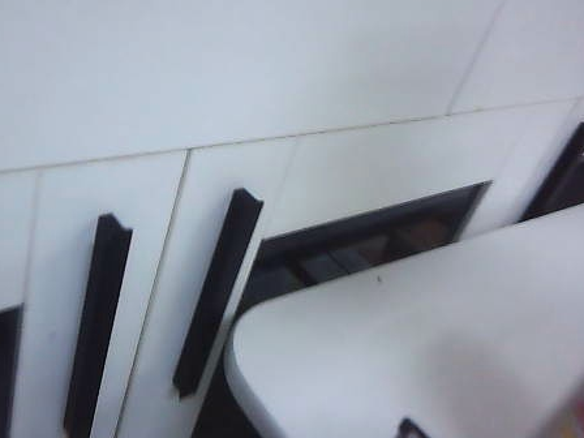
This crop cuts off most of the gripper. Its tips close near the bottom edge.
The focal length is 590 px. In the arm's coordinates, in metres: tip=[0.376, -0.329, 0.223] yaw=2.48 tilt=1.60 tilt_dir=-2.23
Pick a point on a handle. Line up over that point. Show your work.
Handle: at (244, 207)
Going straight down, the gripper lands: below the image
Error right in the image ≈ 0.033 m
Error up in the image ≈ 0.200 m
Image right, in the arm's axes = (cos(yaw), sin(yaw)) = (cos(2.48), sin(2.48)) = (-0.789, 0.614)
Image up, in the arm's axes = (-sin(yaw), cos(yaw)) = (-0.614, -0.789)
Move = error right × image right + error up × image up = 0.033 × (-0.789, 0.614) + 0.200 × (-0.614, -0.789) = (-0.149, -0.138) m
Goal = tip + move = (0.376, -0.329) + (-0.149, -0.138) = (0.227, -0.467) m
Length of the move = √((-0.149)² + (-0.138)²) = 0.203 m
Lined up before the move (within 0.02 m)? 0.203 ≥ 0.02, so no
